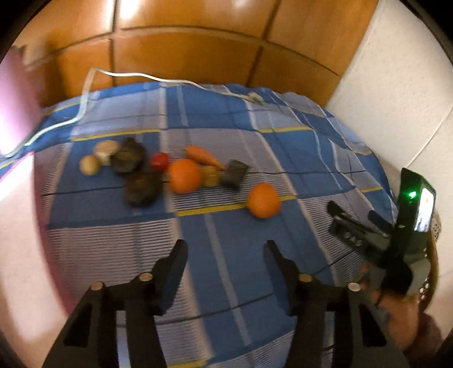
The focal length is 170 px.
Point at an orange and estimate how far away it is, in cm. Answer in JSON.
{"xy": [263, 202], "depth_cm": 18.7}
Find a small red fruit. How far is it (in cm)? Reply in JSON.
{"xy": [159, 161], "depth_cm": 20.0}
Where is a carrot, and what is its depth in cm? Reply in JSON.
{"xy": [197, 153], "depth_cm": 22.5}
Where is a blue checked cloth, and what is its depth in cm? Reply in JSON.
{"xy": [225, 318], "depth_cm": 13.1}
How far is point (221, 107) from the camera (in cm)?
31.5
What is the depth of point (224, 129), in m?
0.291
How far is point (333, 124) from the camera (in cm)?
46.1
